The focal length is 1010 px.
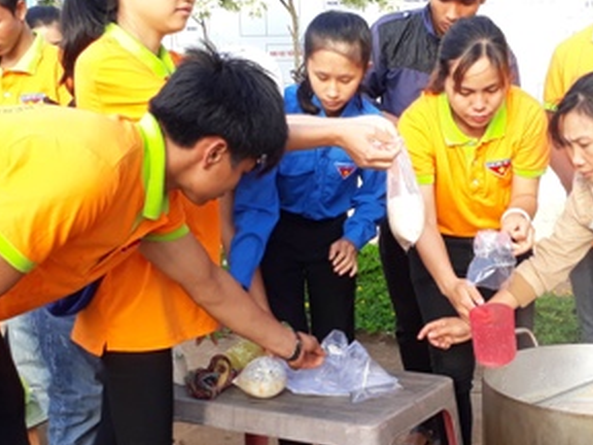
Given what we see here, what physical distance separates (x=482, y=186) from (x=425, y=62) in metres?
0.74

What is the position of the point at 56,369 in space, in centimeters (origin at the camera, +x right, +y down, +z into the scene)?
(-73, 45, 320)

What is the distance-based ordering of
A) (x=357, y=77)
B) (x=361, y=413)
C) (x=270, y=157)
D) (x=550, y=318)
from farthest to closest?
1. (x=550, y=318)
2. (x=357, y=77)
3. (x=361, y=413)
4. (x=270, y=157)

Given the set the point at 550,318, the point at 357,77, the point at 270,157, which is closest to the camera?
the point at 270,157

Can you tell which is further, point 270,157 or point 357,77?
point 357,77

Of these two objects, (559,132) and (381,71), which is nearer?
(559,132)

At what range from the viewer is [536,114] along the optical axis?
10.8ft

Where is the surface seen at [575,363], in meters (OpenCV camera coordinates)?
(0.81, 0.41, 2.88)

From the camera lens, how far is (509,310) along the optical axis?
2861 millimetres

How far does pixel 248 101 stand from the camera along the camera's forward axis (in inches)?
88.2

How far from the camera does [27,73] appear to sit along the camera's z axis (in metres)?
4.18

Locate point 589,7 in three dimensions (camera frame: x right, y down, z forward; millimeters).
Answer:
(1897, -1395, 6447)

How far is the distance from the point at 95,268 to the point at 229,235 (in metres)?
1.02

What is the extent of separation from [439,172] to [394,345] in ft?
8.14

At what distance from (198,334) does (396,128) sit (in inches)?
35.5

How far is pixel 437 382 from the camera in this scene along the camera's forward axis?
3065mm

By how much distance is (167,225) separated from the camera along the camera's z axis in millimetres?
2478

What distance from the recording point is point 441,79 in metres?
3.21

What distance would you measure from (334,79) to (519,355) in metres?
1.10

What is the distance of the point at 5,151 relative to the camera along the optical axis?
2.02 m

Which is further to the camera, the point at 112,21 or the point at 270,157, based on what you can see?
the point at 112,21

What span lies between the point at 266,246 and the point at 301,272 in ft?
0.55

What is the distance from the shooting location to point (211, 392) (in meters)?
3.01
